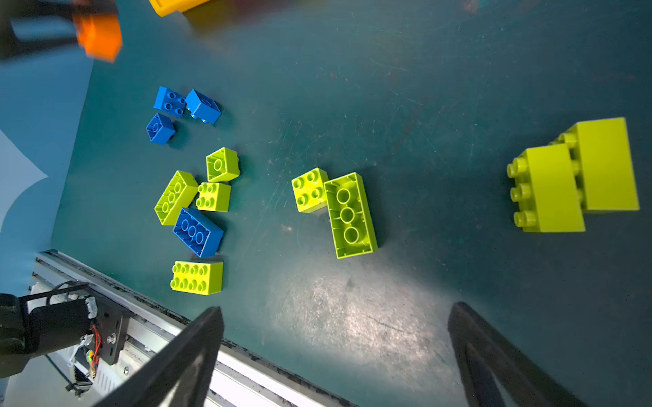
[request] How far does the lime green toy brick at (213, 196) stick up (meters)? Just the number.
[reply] 0.022
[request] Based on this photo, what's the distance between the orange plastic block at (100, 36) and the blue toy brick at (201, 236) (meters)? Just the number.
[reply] 0.198
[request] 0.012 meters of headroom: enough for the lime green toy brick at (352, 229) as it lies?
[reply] no
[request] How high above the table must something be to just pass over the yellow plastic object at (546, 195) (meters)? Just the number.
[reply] 0.032
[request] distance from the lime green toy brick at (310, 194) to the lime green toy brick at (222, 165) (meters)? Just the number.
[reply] 0.125
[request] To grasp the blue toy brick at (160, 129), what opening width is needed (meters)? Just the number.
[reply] 0.041
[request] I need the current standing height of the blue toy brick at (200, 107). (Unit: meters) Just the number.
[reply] 0.031
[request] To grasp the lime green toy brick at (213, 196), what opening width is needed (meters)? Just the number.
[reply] 0.036
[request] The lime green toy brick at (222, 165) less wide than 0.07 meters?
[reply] yes
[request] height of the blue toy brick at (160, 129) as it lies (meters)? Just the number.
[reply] 0.019
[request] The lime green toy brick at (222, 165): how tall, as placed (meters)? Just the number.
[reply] 0.021
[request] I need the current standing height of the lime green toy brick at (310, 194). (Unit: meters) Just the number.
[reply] 0.023
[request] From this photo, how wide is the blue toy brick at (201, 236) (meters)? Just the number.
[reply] 0.039
